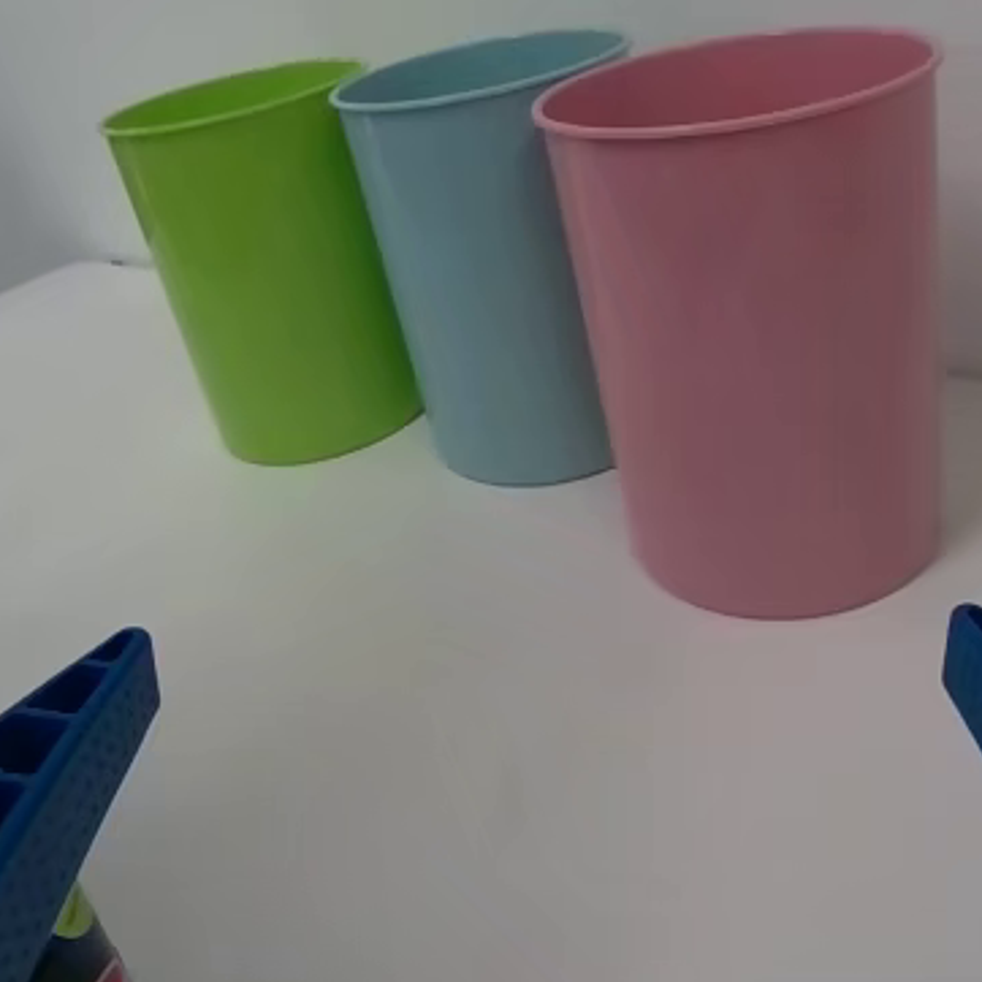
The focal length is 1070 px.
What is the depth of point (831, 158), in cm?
37.3
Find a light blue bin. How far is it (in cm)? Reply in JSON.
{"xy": [459, 191], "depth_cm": 52.4}
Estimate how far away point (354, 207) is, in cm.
63.4
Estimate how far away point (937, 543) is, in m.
0.486
